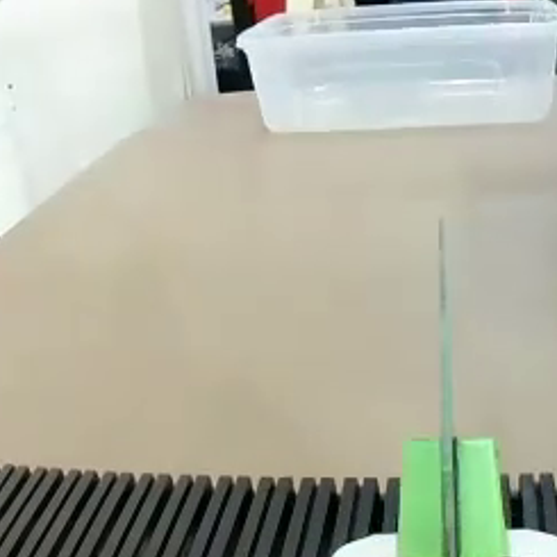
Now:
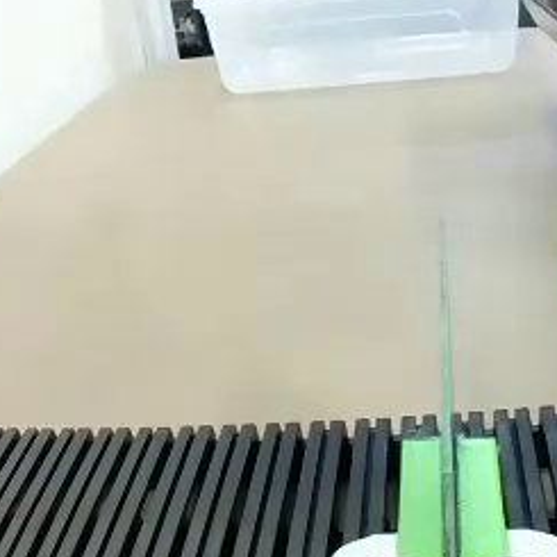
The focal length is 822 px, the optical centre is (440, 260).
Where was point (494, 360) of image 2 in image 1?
[521, 421]
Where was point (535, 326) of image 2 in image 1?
out of view
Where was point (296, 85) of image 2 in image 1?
[335, 127]
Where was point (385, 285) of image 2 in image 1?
[418, 340]
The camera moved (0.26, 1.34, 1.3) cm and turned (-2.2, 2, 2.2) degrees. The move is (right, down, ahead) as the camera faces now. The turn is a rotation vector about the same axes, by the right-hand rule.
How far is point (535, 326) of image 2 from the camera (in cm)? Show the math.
Same point in image 1: out of view, so can't triangulate
Estimated depth ≈ 35.6 cm
